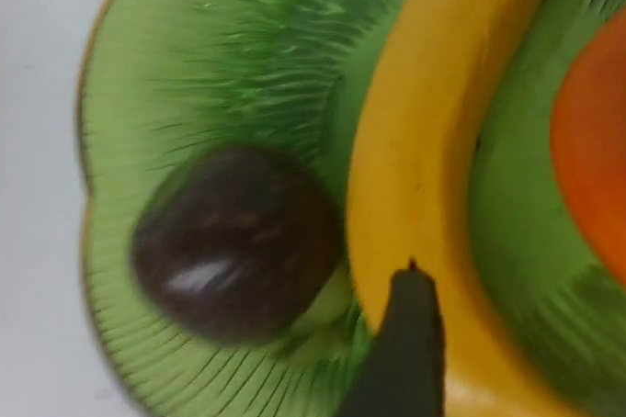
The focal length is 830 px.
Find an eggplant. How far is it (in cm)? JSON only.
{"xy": [237, 255], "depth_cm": 23.5}
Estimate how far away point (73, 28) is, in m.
0.363
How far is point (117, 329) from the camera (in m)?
0.273
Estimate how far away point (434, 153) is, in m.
0.230
